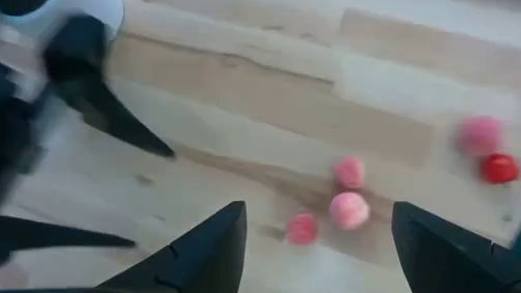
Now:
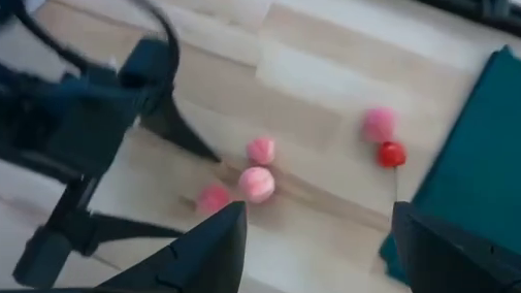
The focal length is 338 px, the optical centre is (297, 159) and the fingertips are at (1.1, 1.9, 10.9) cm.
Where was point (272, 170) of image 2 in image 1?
[365, 194]
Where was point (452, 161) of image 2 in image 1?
out of view
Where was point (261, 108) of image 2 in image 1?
[345, 127]
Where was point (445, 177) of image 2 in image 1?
out of view
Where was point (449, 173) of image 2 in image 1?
out of view
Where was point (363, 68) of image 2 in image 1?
[457, 72]
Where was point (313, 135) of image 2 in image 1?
[405, 152]
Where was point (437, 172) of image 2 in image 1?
out of view
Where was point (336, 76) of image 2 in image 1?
[426, 84]
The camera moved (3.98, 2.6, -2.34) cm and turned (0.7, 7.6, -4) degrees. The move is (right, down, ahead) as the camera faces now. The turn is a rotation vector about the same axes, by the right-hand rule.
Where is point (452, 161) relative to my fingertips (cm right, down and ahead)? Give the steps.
In image 1: out of view, so can't triangulate
Estimated depth ≈ 30.9 cm
Right of the camera = (x - centre x) × depth / focal length = (452 - 297) × 30.9 / 338 = 14.2 cm
Down from the camera = (y - centre y) × depth / focal length = (161 - 159) × 30.9 / 338 = 0.2 cm
Offset = (right, down, depth) - fingertips = (14.2, 0.2, 30.9) - (1.1, 1.9, 10.9) = (13.1, -1.7, 20.0) cm
Is that point where the fingertips would close? no
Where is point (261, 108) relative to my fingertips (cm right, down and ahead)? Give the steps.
In image 1: (345, 127)
Lens distortion: small
With the camera's turn undone = (345, 127) rotated by (-0.7, -7.6, 4) degrees = (302, 133)
Disparity in x = 302 - 261 = 41 px
Pixels from centre = 302 - 297 = 5 px
Depth = (focal length × move right - pixels from centre × move ahead) / disparity = (338 × 3.98 - 5 × (-2.34)) / 41 = (1345.24 - (-11.7)) / 41 = 1356.94 / 41 = 33.1 cm
Right of the camera = (x - centre x) × depth / focal length = (261 - 297) × 33.1 / 338 = -3.5 cm
Down from the camera = (y - centre y) × depth / focal length = (108 - 159) × 33.1 / 338 = -5.0 cm
Offset = (right, down, depth) - fingertips = (-3.5, -5.0, 33.1) - (1.1, 1.9, 10.9) = (-4.6, -6.9, 22.2) cm
Is that point where the fingertips would close? no
